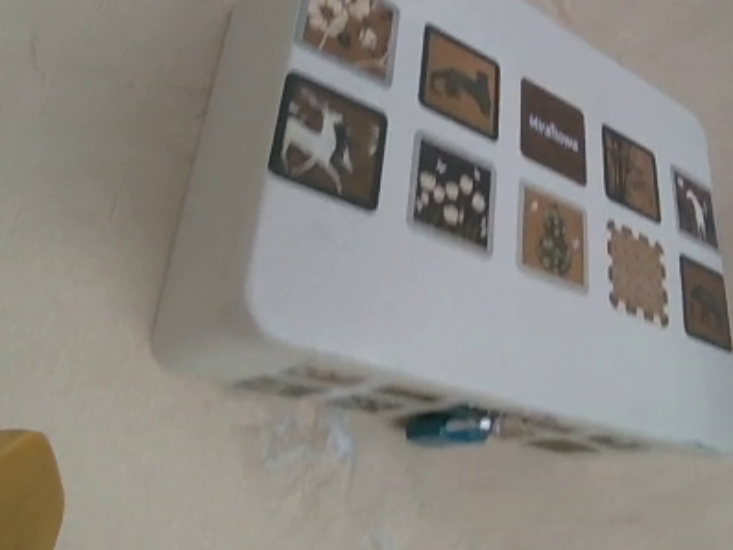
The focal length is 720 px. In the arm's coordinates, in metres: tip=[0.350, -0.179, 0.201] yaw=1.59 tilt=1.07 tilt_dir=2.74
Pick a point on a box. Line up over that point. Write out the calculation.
Box: at (431, 307)
Spot straight below the gripper: (53, 511)
Error right in the image ≈ 0.083 m
Error up in the image ≈ 0.061 m
Image right, in the arm's axes = (cos(yaw), sin(yaw)) = (cos(1.59), sin(1.59)) = (-0.019, 1.000)
Image up, in the arm's axes = (-sin(yaw), cos(yaw)) = (-1.000, -0.019)
Move = error right * image right + error up * image up = 0.083 * (-0.019, 1.000) + 0.061 * (-1.000, -0.019) = (-0.063, 0.082) m
Target = tip + move = (0.350, -0.179) + (-0.063, 0.082) = (0.287, -0.097) m
Length of the move = sqrt((-0.063)^2 + 0.082^2) = 0.103 m
Lined up already (within 0.02 m)? 0.103 >= 0.02, so no
